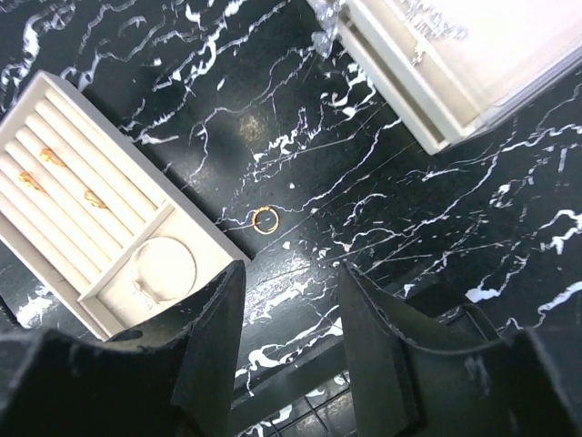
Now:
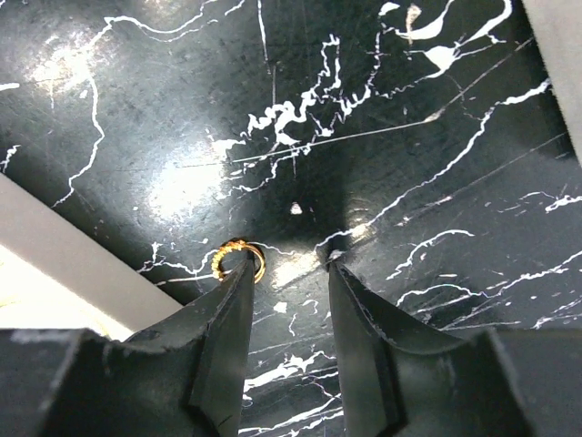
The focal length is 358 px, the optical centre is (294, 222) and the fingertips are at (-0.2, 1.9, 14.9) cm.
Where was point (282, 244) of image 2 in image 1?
[286, 205]
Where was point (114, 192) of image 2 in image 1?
[208, 181]
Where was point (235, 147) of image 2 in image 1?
[262, 156]
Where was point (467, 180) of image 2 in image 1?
[375, 166]
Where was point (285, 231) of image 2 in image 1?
[287, 198]
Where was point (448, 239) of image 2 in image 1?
[373, 199]
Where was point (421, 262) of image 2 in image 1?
[361, 214]
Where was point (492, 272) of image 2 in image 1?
[403, 220]
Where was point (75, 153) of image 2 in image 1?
[194, 163]
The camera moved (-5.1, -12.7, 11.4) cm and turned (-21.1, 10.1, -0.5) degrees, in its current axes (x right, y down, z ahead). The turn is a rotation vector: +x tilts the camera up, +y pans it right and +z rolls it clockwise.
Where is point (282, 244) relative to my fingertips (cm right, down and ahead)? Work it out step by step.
Same point in image 1: (286, 205)
Lens distortion: small
Corrected for the turn = (286, 205) rotated by (21.1, -10.1, 0.5) degrees = (218, 61)
Shift in y = 61 − 244 = -183 px
Pixels from centre = 61 − 222 = -161 px
Depth = (focal length × move down − pixels from centre × move ahead) / shift = (358 × (-12.7) − (-161) × 11.4) / (-183) = (-4546.6 − (-1835.4)) / (-183) = -2711.2 / (-183) = 14.8 cm
Right of the camera = (x − centre x) × depth / focal length = (282 − 294) × 14.8 / 358 = -0.5 cm
Down from the camera = (y − centre y) × depth / focal length = (244 − 222) × 14.8 / 358 = 0.9 cm
From the fingertips = (right, down, depth) − fingertips = (-0.5, 0.9, 14.8) − (-0.2, 1.9, 14.9) = (-0.3, -1.0, -0.1) cm
Is that point where the fingertips would close? maybe
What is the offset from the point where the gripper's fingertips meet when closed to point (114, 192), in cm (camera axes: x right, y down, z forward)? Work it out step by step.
Same point in image 1: (208, 181)
Lens distortion: small
Corrected for the turn = (208, 181) rotated by (21.1, -10.1, 0.5) degrees = (122, 25)
Shift in y = 25 − 192 = -167 px
Pixels from centre = 25 − 222 = -197 px
Depth = (focal length × move down − pixels from centre × move ahead) / shift = (358 × (-12.7) − (-197) × 11.4) / (-167) = (-4546.6 − (-2245.8)) / (-167) = -2300.8 / (-167) = 13.8 cm
Right of the camera = (x − centre x) × depth / focal length = (114 − 294) × 13.8 / 358 = -6.9 cm
Down from the camera = (y − centre y) × depth / focal length = (192 − 222) × 13.8 / 358 = -1.2 cm
From the fingertips = (right, down, depth) − fingertips = (-6.9, -1.2, 13.8) − (-0.2, 1.9, 14.9) = (-6.7, -3.1, -1.1) cm
Is that point where the fingertips would close? no
